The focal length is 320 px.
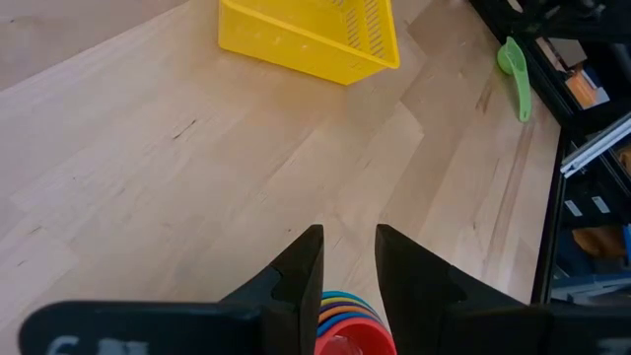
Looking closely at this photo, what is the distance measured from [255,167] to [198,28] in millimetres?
121

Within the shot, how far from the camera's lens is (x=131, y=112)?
209 millimetres

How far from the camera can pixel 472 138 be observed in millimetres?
416

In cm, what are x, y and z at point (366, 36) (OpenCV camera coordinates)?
(4.6, -14.0, 30.8)

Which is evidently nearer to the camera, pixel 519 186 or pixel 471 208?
pixel 471 208

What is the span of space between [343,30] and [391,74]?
0.075 m

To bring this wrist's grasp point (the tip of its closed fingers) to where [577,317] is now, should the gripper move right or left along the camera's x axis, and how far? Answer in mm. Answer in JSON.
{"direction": "right", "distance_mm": 18}

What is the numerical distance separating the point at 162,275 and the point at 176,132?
96 millimetres

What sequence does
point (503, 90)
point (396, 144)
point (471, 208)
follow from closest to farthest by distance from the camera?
1. point (396, 144)
2. point (471, 208)
3. point (503, 90)

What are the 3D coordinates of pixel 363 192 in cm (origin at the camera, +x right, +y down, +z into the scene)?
(4.1, 1.1, 29.5)

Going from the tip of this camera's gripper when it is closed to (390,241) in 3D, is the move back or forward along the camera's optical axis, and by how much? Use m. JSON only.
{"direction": "back", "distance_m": 0.019}

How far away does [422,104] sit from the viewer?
38.0 centimetres

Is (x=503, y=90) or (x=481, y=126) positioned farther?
(x=503, y=90)

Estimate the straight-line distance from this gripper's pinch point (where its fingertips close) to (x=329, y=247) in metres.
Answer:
0.155

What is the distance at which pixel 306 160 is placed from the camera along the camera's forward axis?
0.892 ft

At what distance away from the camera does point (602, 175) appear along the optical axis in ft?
1.970

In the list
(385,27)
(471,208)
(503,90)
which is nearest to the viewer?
(385,27)

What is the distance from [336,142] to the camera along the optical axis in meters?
0.294

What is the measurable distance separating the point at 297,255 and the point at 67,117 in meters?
0.190

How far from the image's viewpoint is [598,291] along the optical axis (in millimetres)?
1045

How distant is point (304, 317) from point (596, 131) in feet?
2.278

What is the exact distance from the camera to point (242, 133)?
0.247 meters

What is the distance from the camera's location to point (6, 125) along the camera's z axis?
0.173 metres

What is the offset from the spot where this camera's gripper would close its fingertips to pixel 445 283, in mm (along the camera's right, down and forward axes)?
(16, 2, -44)

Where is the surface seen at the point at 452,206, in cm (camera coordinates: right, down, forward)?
(15.0, 2.9, 35.7)

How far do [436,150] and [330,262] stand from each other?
197 millimetres

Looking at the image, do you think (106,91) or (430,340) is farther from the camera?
(106,91)
